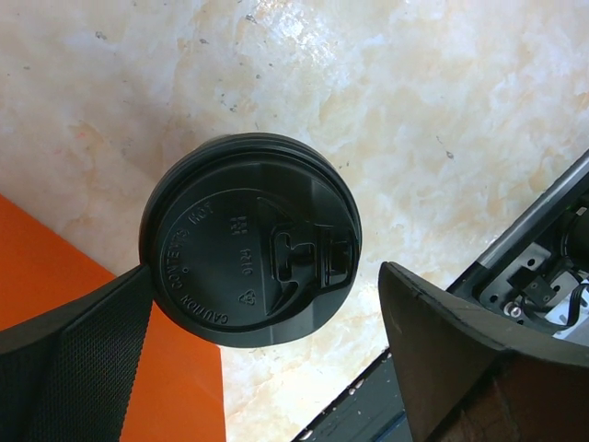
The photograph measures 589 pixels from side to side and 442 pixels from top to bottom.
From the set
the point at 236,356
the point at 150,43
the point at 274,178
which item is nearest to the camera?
the point at 274,178

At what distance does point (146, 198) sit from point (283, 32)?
0.132m

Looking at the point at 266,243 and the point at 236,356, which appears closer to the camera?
the point at 266,243

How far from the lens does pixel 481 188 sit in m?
0.305

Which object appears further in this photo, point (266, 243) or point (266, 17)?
point (266, 17)

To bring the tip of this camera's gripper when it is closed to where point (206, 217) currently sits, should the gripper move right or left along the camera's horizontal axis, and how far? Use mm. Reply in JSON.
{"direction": "left", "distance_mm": 20}

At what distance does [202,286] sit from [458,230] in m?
0.232

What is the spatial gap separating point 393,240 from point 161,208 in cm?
20.6

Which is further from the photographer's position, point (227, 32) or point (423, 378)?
point (227, 32)

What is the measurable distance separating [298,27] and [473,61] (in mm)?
120

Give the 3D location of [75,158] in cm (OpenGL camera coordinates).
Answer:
(-13.3, 3.8, -23.0)

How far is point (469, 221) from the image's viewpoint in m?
0.313

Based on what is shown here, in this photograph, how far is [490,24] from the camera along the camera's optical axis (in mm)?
263

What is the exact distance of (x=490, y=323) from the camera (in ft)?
0.300

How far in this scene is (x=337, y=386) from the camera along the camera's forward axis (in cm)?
34.2

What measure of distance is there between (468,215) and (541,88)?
9.9cm

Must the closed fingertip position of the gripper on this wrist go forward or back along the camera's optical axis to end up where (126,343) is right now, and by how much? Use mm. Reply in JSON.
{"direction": "back", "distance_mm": 33}

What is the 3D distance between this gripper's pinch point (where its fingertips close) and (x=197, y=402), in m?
0.126

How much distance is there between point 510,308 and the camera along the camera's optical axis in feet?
1.108

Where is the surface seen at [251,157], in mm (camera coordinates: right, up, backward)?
(-15, 22, -139)

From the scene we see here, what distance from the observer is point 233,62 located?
23.3 centimetres

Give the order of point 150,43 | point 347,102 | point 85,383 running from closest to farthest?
point 85,383
point 150,43
point 347,102

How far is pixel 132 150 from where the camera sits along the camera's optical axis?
23.7 cm

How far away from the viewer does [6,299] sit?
0.167m

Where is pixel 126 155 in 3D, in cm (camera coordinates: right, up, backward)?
(-10.3, 4.0, -23.7)

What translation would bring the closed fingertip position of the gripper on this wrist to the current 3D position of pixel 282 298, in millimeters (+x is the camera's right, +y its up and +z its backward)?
(6, -11, -6)
